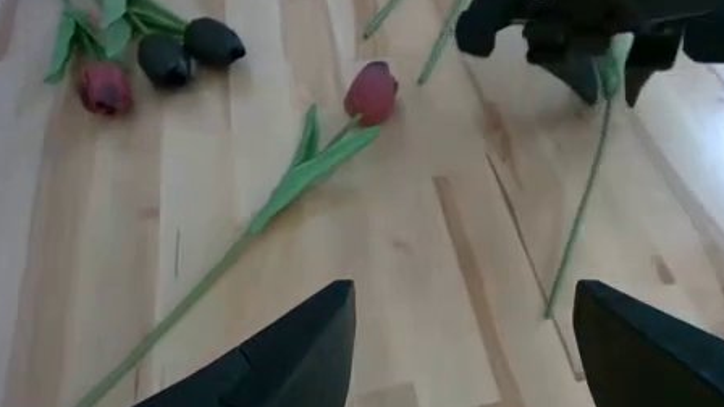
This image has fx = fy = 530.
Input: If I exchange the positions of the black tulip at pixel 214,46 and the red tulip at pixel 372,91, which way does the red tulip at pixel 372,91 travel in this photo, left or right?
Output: left
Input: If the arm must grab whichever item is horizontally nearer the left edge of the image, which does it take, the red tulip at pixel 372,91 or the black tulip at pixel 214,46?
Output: the black tulip
